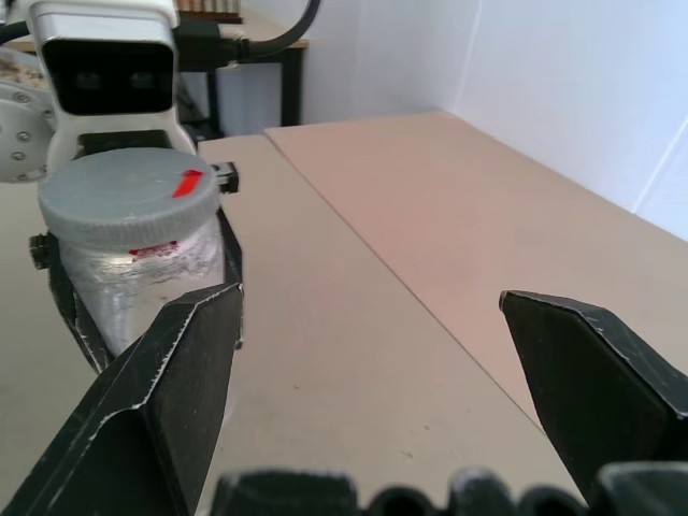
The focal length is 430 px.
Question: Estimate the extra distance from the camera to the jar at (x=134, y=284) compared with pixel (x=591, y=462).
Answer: 4.6 cm

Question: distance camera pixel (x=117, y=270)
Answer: 11.5 cm

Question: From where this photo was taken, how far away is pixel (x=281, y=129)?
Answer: 72.4 cm

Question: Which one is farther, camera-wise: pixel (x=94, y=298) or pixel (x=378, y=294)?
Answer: Pixel (x=378, y=294)

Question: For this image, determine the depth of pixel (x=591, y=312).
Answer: 7.6 cm

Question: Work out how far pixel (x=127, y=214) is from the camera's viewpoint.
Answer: 10.8 cm

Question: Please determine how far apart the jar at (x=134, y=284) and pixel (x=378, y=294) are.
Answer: 29.9 cm

